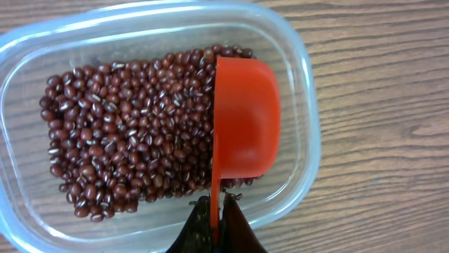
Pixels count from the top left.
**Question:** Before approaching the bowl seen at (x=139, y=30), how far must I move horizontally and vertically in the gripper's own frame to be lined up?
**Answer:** 6.2 cm to the left; 6.5 cm up

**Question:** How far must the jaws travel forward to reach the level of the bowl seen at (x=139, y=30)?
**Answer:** 11.0 cm

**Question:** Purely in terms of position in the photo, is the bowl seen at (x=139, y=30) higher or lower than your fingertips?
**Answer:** higher

